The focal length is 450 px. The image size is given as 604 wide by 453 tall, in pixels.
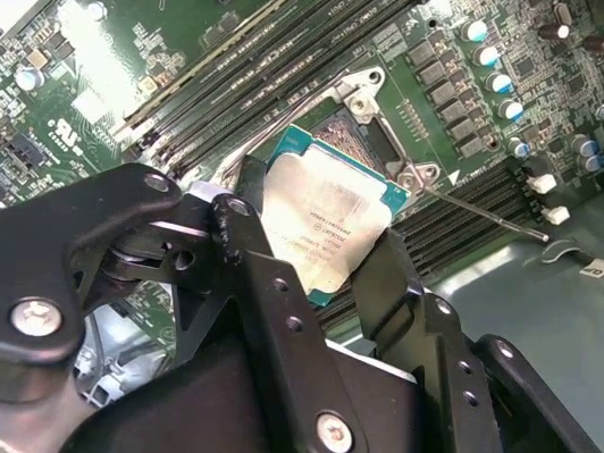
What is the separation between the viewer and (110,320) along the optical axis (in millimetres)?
286

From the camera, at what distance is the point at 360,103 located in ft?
0.694

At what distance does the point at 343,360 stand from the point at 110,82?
0.591ft

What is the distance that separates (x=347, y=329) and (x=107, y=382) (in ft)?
0.573

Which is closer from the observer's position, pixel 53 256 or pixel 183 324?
pixel 53 256

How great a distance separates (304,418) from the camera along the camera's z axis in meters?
0.061

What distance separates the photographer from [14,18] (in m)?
0.188

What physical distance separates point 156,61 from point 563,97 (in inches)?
7.57

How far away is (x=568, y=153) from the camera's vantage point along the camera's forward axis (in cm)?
23.1

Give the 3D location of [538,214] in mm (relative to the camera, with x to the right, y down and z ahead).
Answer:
(122, -6, 235)

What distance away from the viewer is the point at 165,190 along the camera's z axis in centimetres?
10.3

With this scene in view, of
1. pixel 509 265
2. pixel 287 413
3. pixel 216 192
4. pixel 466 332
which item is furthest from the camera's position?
pixel 509 265

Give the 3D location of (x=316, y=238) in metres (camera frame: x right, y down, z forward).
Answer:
(0.004, 0.004, 0.142)

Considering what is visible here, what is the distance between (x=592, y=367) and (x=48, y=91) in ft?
0.868

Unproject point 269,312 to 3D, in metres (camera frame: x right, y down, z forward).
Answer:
(-0.006, 0.015, 0.077)

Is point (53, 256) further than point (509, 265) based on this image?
No

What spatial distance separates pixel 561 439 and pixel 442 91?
0.157 meters

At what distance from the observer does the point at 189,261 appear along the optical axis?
0.353 feet

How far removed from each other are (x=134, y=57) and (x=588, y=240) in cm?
23.6

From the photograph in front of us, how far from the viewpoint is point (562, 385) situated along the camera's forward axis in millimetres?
179

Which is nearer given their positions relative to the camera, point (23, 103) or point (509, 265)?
point (23, 103)

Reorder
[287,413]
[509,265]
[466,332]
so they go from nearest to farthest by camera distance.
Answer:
1. [287,413]
2. [466,332]
3. [509,265]

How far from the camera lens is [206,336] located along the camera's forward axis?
9.1cm
